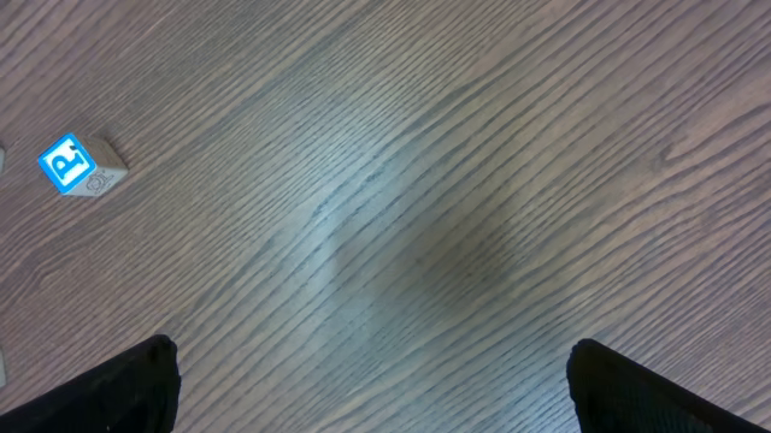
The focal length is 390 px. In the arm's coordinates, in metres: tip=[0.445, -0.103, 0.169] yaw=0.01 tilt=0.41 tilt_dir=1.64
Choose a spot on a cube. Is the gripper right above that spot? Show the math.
Cube: pixel (81, 164)
Spot straight below the gripper: (390, 261)
Offset right in the picture ≈ -0.198 m
Offset up in the picture ≈ 0.064 m
Picture right, in the arm's axes = (cos(yaw), sin(yaw)) = (cos(0.01), sin(0.01)) = (1.000, 0.010)
Picture up, in the arm's axes = (-sin(yaw), cos(yaw)) = (-0.010, 1.000)
Move = offset right · picture right + offset up · picture up = -0.198 · (1.000, 0.010) + 0.064 · (-0.010, 1.000) = (-0.199, 0.062) m
New position = tip + move = (0.445, -0.103) + (-0.199, 0.062) = (0.246, -0.041) m
Length of the move = √((-0.199)² + 0.062²) = 0.208 m
Lined up (within 0.02 m)? 0.208 ≥ 0.02, so no
